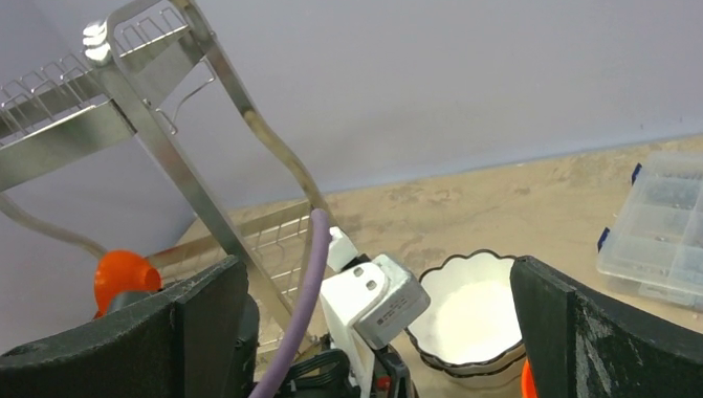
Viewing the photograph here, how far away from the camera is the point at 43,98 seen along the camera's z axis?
49.6 centimetres

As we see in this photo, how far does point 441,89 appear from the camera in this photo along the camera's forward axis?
703mm

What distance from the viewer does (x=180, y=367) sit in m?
0.102

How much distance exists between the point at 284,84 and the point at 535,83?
405 mm

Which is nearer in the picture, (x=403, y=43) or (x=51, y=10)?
(x=403, y=43)

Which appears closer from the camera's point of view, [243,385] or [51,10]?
[243,385]

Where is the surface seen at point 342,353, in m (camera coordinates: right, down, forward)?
(-0.005, 0.089, 0.258)

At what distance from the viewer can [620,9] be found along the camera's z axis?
1.831ft

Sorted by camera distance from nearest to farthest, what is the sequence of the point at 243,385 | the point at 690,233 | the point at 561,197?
1. the point at 243,385
2. the point at 690,233
3. the point at 561,197

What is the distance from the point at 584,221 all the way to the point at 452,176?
0.793ft

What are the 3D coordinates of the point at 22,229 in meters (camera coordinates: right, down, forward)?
(-0.533, 0.051, 0.769)

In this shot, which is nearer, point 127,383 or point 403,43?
point 127,383

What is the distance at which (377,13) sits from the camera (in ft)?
2.174

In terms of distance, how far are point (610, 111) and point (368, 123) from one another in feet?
1.230

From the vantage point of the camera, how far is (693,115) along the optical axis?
600mm

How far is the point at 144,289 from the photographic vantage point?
70.6cm

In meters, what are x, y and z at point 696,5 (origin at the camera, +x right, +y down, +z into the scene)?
(0.419, -0.236, 0.528)

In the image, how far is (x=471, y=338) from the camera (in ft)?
1.492

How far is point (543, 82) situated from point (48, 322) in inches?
34.51

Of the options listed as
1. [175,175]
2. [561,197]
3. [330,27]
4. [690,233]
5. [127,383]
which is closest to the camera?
[127,383]

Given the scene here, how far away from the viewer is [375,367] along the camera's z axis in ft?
0.822

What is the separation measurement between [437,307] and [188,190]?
0.285 m

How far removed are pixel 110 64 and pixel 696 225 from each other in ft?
1.786
